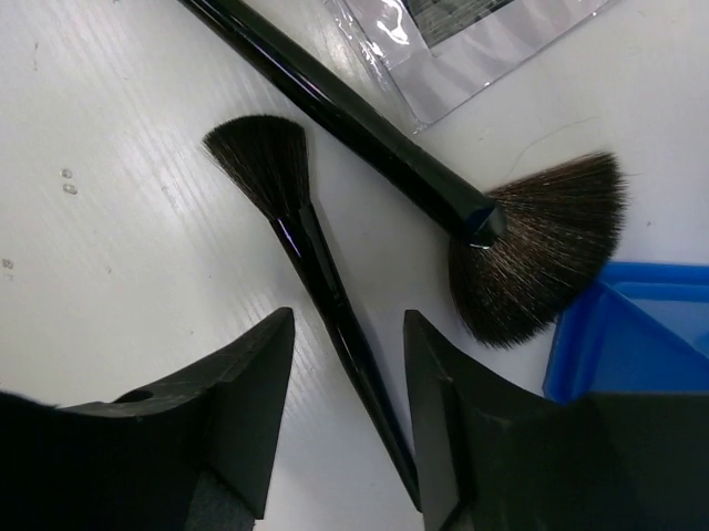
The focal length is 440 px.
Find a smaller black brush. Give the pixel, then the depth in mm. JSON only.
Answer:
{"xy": [321, 276], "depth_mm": 151}

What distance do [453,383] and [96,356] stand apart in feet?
0.482

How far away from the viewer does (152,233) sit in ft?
0.492

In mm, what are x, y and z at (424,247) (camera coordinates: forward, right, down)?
(152, 21, -5)

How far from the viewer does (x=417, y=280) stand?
156 millimetres

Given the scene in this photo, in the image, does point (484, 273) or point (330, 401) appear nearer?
point (484, 273)

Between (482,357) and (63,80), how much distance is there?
0.170 meters

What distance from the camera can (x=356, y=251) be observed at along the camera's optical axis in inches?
6.00

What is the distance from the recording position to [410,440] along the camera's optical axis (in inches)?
7.10

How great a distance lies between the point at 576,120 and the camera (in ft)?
0.456

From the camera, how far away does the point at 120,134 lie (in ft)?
0.455

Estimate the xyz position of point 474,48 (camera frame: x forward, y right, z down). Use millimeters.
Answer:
(131, 33, -65)

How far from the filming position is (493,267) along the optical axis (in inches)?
5.75

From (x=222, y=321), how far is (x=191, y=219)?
1.55 inches

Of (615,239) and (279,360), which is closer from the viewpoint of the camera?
(279,360)

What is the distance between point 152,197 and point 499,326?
0.128m

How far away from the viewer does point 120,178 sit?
143 millimetres

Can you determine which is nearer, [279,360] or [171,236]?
[279,360]
